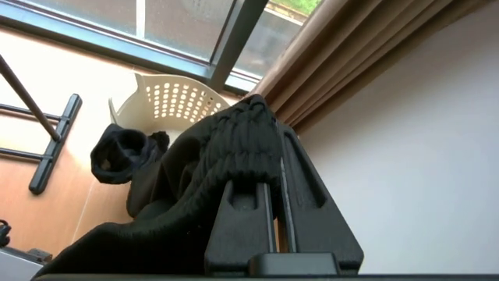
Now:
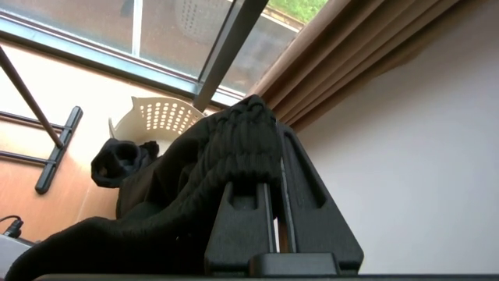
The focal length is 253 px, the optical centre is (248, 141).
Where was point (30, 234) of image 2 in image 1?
[24, 242]
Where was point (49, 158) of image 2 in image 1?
[44, 152]
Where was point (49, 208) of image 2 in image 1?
[46, 211]
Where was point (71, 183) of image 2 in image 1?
[71, 183]
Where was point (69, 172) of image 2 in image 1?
[68, 168]
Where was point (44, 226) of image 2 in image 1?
[40, 232]
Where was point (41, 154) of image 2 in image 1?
[35, 148]
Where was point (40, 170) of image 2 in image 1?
[35, 167]
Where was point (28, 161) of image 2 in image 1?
[20, 156]
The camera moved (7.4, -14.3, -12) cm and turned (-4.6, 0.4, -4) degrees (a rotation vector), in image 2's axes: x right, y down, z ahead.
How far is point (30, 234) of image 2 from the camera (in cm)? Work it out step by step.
Match in image 1: (24, 242)
Lens distortion: small
Corrected for the turn = (24, 242) rotated by (4.6, -0.4, 4) degrees = (21, 204)
Parallax in y = 204 − 234 = -30 px
Pixels from centre = 204 − 141 = 63 px
Depth = (focal length × move down − pixels from centre × move ahead) ÷ parallax = (253 × (-14.3) − 63 × (-12)) ÷ (-30) = (-3617.9 − (-756)) ÷ (-30) = -2861.9 ÷ (-30) = 95.4 cm
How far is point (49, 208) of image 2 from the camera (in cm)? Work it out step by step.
Match in image 1: (46, 211)
Lens distortion: small
Corrected for the turn = (46, 211) rotated by (4.6, -0.4, 4) degrees = (43, 176)
Parallax in y = 176 − 208 = -32 px
Pixels from centre = 176 − 141 = 35 px
Depth = (focal length × move down − pixels from centre × move ahead) ÷ parallax = (253 × (-14.3) − 35 × (-12)) ÷ (-32) = (-3617.9 − (-420)) ÷ (-32) = -3197.9 ÷ (-32) = 99.9 cm
